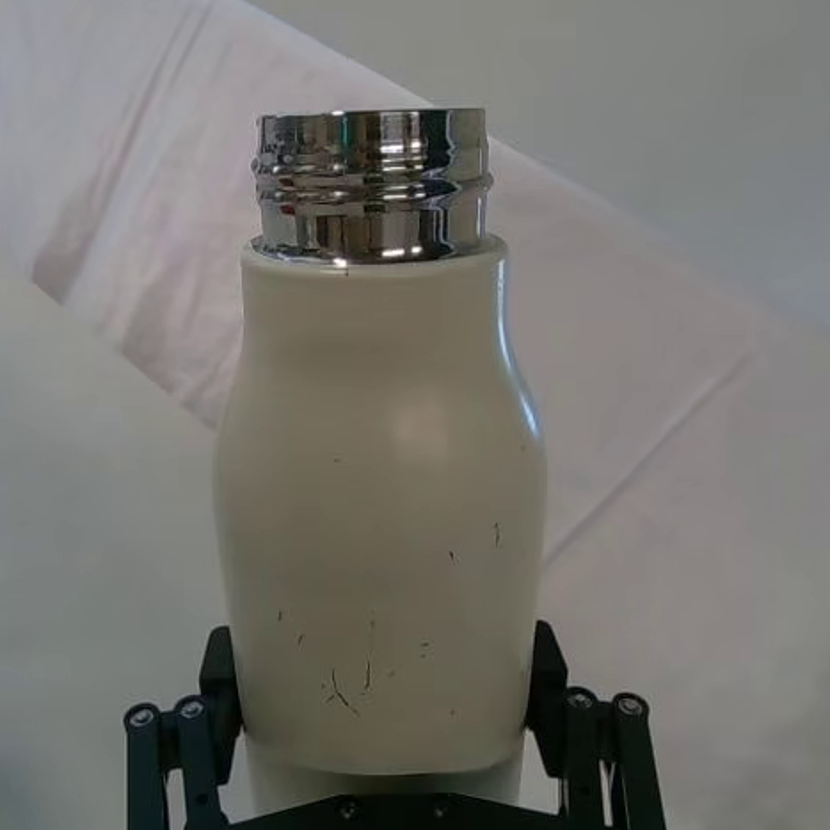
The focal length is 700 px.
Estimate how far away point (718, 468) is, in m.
0.477
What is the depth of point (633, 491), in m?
0.500
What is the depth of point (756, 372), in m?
0.462
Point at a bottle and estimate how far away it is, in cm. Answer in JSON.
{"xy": [381, 461], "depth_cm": 11.8}
